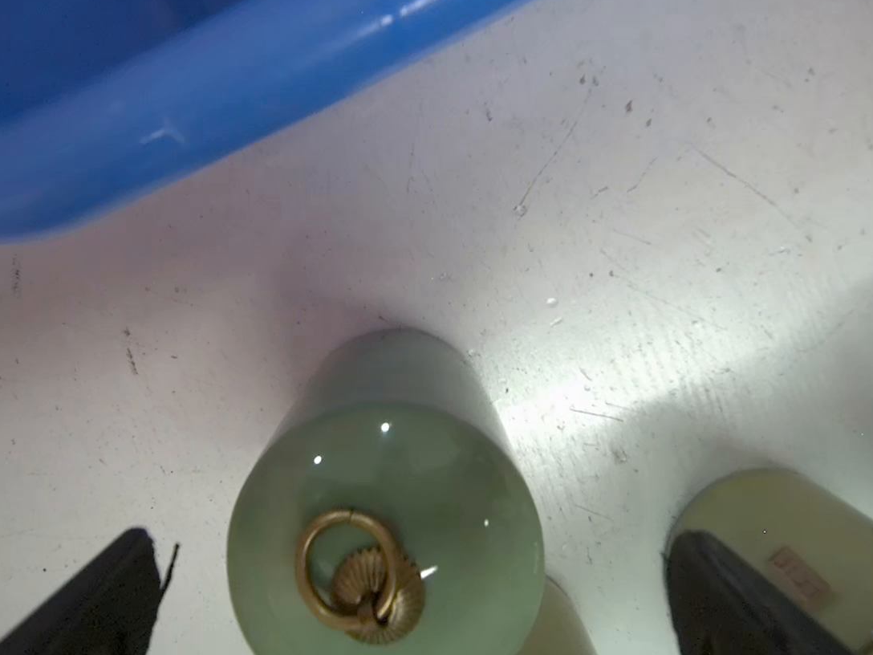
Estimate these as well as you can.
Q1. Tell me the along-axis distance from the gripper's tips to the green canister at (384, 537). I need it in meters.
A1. 0.018

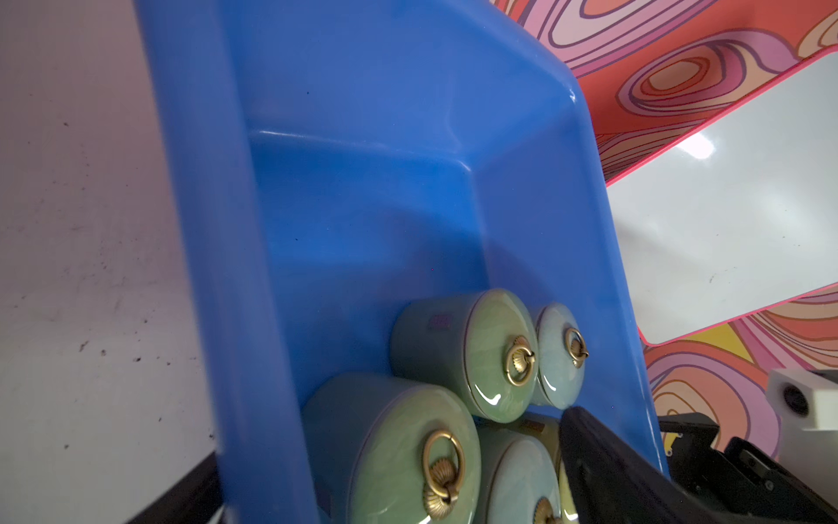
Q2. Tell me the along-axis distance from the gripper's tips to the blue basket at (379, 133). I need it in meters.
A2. 0.186

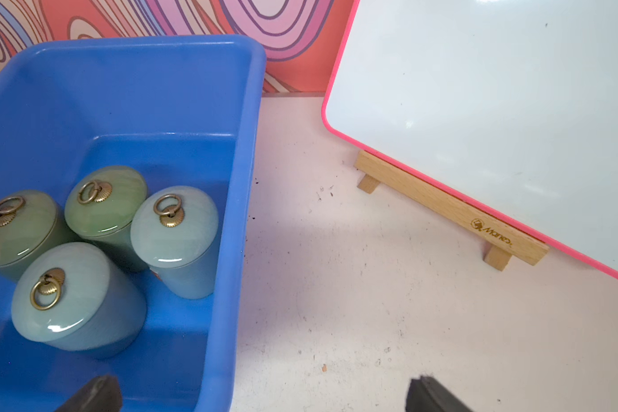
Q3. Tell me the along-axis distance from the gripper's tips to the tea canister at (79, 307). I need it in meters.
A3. 0.121

